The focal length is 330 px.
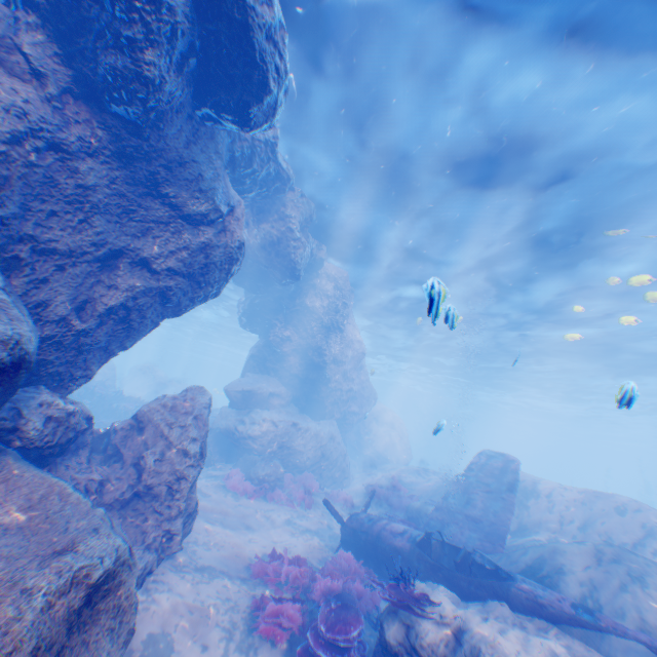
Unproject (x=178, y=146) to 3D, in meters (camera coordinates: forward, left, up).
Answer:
(6.82, 3.12, 3.79)

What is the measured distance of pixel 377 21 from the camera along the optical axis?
7.95 m

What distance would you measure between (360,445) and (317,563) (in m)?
17.2

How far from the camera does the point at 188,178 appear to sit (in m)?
7.25

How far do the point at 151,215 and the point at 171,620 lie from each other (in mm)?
8063

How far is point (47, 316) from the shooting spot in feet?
18.3

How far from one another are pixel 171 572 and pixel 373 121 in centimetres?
1339

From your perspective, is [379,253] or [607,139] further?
[379,253]

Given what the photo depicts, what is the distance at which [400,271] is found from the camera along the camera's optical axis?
757 inches

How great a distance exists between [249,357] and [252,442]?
6.39m

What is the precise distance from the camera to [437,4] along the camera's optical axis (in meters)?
7.40

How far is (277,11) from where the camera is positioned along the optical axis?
234 inches

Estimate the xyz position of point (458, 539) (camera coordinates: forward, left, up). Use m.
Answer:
(10.51, -4.15, -6.75)

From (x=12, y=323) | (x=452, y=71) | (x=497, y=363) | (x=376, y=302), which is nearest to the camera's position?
(x=12, y=323)

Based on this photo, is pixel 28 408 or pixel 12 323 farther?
pixel 28 408

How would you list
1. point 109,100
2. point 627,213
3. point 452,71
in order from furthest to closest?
point 627,213 → point 452,71 → point 109,100

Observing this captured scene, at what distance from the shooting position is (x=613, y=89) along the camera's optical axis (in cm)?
820

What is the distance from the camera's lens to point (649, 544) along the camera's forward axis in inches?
388

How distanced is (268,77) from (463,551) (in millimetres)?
11633

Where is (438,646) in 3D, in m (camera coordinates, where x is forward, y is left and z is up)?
(5.52, -1.85, -5.33)

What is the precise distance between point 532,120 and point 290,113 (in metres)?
7.35

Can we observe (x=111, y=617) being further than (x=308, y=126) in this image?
No

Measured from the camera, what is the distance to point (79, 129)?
5527 mm
